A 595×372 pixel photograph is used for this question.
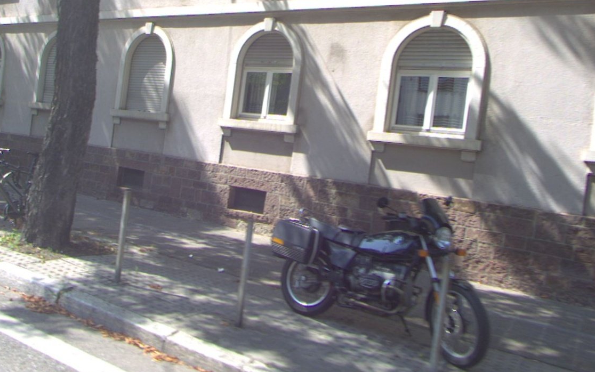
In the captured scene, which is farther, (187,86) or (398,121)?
(187,86)

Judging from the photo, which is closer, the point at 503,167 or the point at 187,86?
the point at 503,167

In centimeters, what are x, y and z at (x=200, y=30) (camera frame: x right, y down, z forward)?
(-197, -304, 1043)

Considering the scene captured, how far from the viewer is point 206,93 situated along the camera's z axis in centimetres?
1030

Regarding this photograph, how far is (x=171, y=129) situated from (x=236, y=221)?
97.2 inches

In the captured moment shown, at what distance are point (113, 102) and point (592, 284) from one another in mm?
9564

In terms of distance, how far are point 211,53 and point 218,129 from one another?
150 centimetres

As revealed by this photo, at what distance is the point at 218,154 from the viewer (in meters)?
10.1

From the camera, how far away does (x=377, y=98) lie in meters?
8.68

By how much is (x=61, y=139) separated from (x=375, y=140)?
4847 mm

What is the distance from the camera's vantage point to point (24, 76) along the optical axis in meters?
13.2

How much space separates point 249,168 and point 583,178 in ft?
17.2

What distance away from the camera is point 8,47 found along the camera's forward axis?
13.5 m

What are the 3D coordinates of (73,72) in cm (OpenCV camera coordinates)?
(-262, -127, 588)

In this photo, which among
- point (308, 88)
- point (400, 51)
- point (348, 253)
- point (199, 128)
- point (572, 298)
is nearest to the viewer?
point (348, 253)

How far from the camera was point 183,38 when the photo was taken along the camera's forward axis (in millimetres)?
10591

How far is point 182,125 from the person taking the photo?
1057 cm

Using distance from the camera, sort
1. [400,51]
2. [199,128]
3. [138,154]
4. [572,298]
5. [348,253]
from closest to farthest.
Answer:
[348,253], [572,298], [400,51], [199,128], [138,154]

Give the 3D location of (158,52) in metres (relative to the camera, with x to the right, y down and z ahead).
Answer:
(-3.05, -2.79, 11.11)

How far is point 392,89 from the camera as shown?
338 inches

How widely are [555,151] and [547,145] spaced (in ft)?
0.42

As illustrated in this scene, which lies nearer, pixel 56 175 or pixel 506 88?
pixel 56 175

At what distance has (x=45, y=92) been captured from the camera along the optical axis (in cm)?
1288
